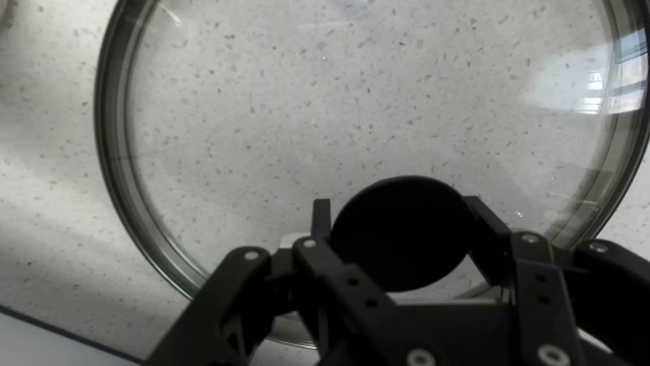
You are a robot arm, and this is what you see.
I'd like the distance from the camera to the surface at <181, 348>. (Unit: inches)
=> Estimated at 3.1in.
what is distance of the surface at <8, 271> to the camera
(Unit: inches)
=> 9.2in from the camera.
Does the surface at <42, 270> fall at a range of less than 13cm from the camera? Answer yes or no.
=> No
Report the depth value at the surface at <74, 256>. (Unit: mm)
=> The depth is 232mm.
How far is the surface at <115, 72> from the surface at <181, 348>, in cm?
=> Around 14.6cm, point to point.
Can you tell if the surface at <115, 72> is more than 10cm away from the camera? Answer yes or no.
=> Yes
